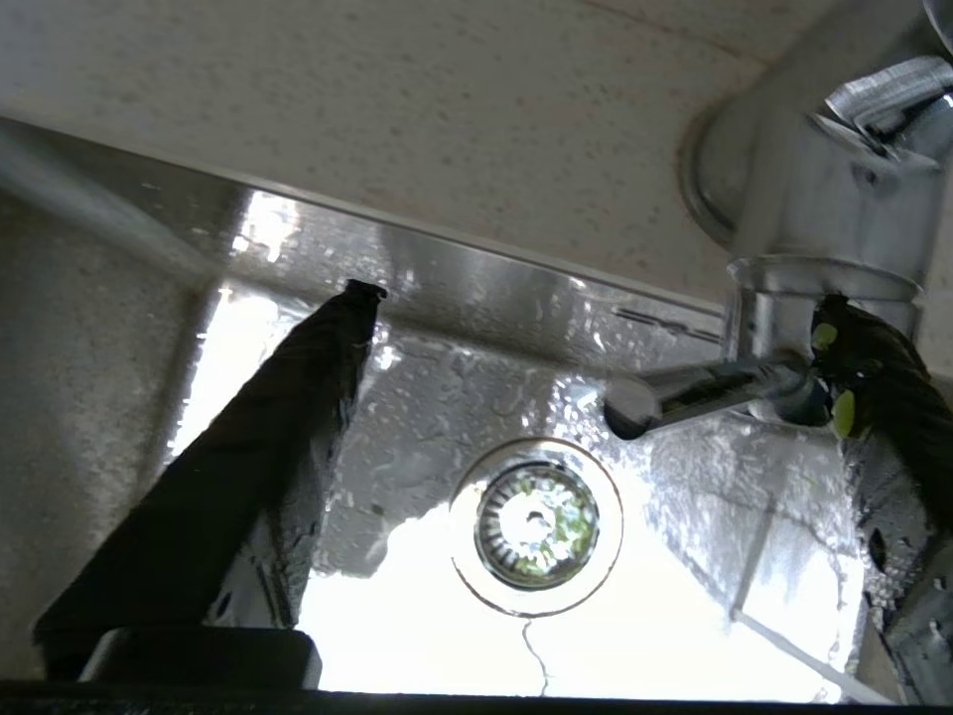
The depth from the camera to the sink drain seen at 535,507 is 0.405 m.
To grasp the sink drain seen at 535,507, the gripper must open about 0.106 m.
